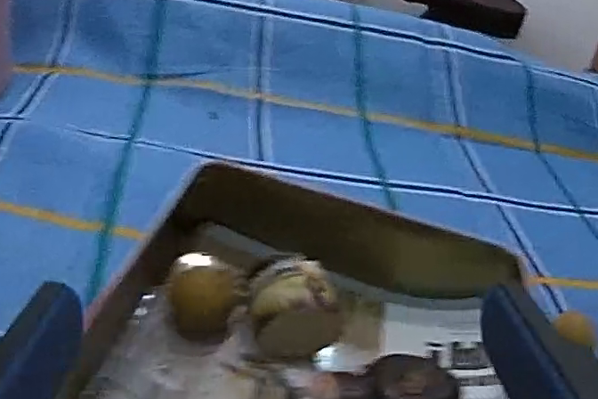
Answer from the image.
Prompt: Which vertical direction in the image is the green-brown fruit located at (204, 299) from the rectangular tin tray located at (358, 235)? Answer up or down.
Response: Down.

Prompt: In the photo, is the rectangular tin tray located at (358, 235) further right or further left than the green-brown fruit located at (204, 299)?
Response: Right.

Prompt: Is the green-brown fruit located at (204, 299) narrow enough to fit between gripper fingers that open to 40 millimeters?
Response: Yes.

